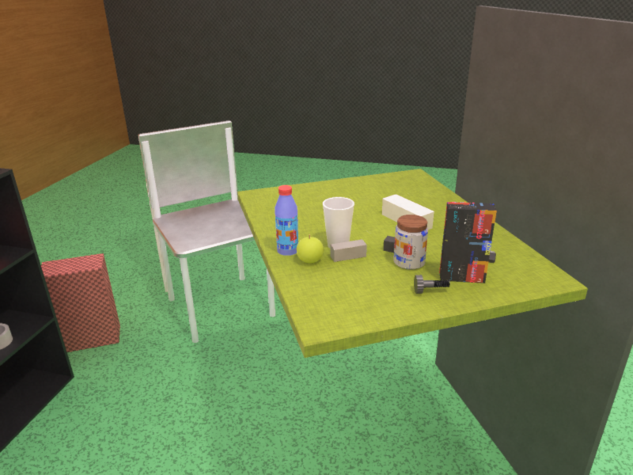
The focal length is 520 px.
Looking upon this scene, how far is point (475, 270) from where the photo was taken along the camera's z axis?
3.587 ft

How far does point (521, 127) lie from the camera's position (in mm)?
1433

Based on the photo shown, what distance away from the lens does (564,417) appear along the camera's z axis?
1.438 meters

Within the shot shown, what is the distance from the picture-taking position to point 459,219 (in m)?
1.046

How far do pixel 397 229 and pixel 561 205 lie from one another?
492 mm

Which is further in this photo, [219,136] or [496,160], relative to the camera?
[219,136]

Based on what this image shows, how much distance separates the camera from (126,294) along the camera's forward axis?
2676 mm

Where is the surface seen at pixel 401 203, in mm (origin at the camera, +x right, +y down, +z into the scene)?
(222, -90, 1367)

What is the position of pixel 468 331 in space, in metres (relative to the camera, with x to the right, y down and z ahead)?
(0.546, 0.336, 1.872)

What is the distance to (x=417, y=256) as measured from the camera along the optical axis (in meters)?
1.137

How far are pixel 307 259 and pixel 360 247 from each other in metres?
0.127

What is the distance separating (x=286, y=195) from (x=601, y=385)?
0.902m

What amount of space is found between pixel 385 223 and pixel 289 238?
29.6 centimetres

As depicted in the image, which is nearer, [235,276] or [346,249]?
[346,249]

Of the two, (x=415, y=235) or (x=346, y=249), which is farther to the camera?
(x=346, y=249)

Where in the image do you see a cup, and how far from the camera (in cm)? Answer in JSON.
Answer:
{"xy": [338, 219], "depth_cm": 119.6}

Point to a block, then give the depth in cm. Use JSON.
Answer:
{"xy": [403, 207], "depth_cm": 134.0}

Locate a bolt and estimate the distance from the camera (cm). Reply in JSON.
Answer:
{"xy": [428, 284], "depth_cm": 106.3}

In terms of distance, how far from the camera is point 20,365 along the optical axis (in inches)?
86.06

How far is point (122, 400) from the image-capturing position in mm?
2020
